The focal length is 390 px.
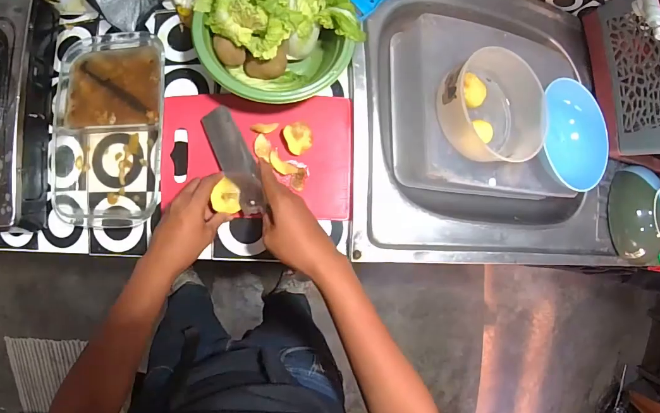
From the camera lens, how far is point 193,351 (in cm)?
56.2

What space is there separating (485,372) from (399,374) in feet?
4.75

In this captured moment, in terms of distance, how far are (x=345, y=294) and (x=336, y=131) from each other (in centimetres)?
25.9

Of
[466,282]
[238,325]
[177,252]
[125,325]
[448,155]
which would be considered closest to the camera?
[125,325]

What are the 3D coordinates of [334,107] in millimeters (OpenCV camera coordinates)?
(10, -149, 577)

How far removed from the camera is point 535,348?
1629mm

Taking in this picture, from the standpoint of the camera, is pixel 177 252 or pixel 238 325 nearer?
pixel 177 252

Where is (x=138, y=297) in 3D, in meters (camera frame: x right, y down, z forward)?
(-0.215, 0.102, 0.393)

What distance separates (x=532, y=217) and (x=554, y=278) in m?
1.25

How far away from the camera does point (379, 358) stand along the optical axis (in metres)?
0.40

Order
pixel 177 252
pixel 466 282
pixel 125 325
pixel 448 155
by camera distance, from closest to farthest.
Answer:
pixel 125 325, pixel 177 252, pixel 448 155, pixel 466 282

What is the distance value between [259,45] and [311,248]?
0.875ft

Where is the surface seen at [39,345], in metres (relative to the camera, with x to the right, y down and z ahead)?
(-1.172, 0.566, 1.195)

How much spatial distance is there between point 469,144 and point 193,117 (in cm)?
39.6

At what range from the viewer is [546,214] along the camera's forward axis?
649 mm

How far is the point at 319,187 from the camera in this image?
1.879 feet

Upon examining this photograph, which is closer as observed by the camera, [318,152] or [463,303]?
[318,152]

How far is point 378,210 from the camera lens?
1.936 ft

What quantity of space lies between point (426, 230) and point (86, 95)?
22.51 inches

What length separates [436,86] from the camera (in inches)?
22.16

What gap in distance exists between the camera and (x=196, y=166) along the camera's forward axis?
0.54 m

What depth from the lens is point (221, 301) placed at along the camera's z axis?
1313 mm
